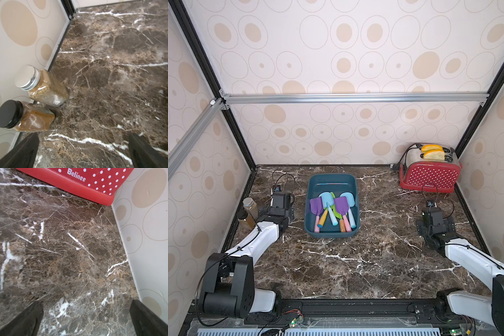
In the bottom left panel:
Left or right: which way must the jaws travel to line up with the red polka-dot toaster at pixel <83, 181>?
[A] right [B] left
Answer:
[B]
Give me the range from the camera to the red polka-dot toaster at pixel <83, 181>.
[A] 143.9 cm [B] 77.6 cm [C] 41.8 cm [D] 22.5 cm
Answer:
[D]
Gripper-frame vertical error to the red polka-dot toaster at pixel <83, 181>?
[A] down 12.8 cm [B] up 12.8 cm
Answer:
[B]
